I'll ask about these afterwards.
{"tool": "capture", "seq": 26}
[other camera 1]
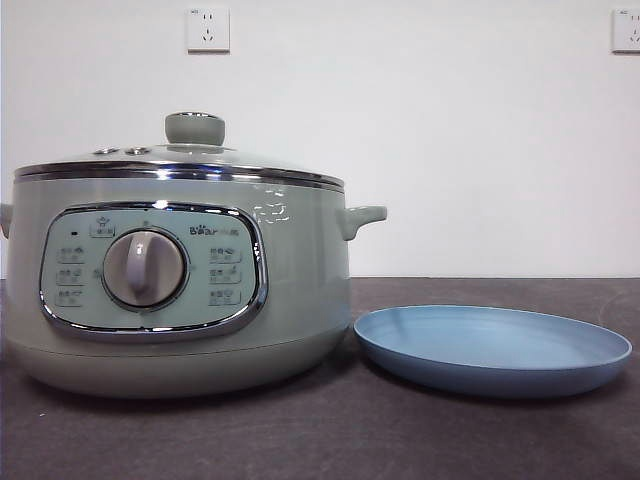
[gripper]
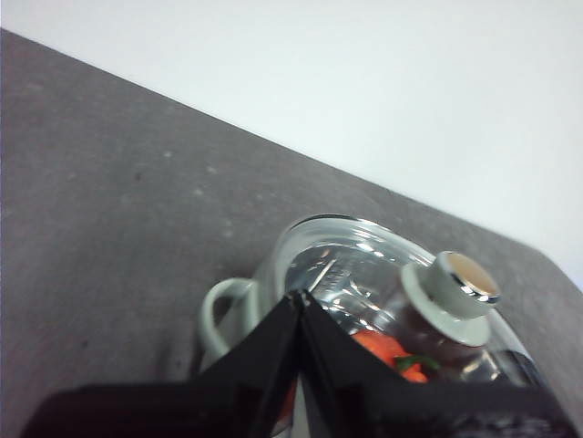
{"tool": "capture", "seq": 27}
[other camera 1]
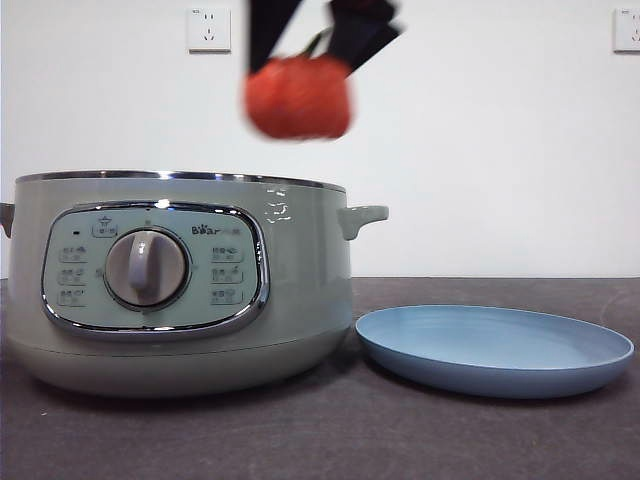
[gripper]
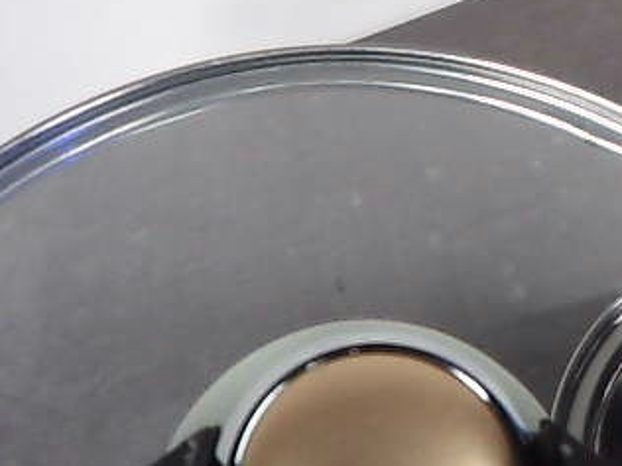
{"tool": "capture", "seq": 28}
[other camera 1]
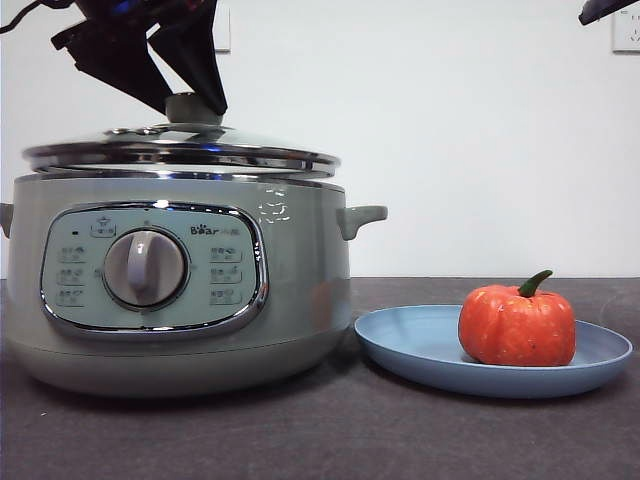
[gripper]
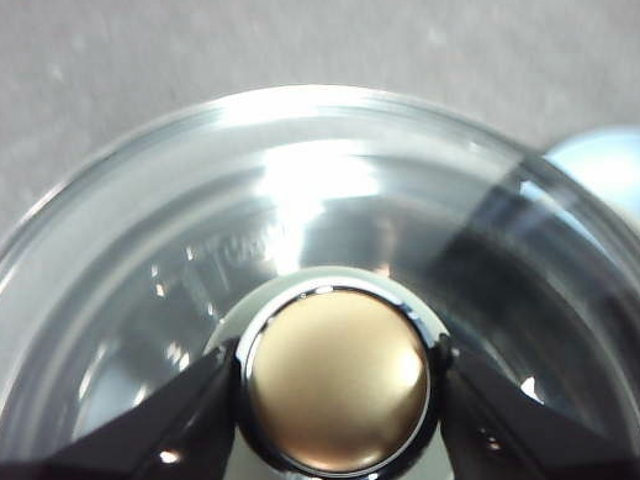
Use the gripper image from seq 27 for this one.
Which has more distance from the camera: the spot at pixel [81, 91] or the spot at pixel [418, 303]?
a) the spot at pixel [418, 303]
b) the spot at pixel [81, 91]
b)

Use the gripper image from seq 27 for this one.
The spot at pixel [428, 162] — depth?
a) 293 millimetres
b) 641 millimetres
b)

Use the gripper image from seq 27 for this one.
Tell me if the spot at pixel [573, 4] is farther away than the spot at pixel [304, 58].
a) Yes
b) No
a)

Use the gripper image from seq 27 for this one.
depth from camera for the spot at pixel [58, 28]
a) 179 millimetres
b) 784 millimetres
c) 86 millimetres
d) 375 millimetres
b)

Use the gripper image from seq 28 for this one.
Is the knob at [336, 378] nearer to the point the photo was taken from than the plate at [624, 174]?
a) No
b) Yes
b)

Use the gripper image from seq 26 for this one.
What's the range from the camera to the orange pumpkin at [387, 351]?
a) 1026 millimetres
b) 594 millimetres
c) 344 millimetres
c)

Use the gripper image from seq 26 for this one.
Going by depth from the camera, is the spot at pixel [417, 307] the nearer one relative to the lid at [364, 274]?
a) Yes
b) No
a)

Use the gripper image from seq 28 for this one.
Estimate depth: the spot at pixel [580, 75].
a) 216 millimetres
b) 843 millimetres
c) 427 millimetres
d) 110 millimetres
c)

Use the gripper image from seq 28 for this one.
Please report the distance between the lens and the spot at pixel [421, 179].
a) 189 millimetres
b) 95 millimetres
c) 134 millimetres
a)

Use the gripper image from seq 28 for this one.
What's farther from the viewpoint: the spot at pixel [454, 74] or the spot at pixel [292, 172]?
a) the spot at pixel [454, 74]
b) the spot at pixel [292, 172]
a)

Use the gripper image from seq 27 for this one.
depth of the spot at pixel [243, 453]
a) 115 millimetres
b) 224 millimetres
a)

